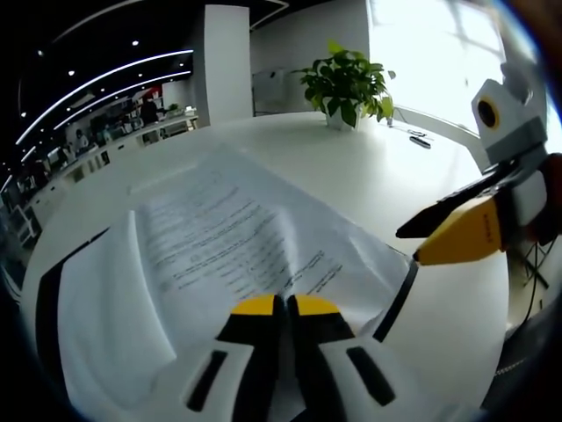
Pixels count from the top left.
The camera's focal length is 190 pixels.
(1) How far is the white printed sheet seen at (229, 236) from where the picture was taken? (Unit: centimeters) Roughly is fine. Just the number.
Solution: 17
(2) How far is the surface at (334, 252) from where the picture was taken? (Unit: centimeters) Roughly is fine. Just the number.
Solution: 15
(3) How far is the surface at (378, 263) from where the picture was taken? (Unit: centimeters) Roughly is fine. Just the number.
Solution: 13
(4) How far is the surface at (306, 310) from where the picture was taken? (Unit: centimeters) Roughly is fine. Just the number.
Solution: 9
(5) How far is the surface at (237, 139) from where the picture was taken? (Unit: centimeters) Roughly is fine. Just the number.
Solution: 53
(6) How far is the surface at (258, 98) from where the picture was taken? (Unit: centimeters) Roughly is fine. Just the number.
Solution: 307
